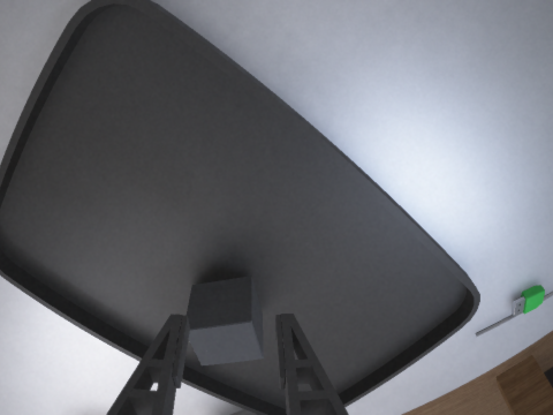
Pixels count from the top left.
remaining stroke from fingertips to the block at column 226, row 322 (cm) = 2.0
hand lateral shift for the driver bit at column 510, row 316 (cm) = 19.9 right
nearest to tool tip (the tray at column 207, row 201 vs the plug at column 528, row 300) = tray
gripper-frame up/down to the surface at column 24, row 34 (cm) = 10.9 up
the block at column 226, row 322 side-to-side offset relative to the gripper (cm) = 0.4 left
